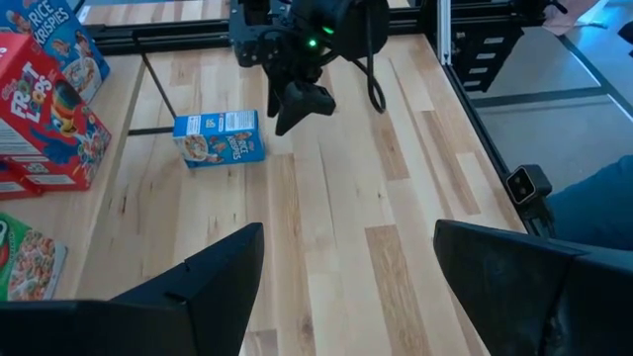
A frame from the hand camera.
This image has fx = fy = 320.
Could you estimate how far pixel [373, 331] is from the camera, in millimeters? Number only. 386
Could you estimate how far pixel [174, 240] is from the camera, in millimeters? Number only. 443
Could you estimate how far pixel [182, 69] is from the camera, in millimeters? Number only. 639
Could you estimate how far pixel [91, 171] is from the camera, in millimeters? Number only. 316
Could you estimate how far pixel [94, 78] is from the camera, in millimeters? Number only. 379
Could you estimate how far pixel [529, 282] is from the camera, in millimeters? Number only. 65
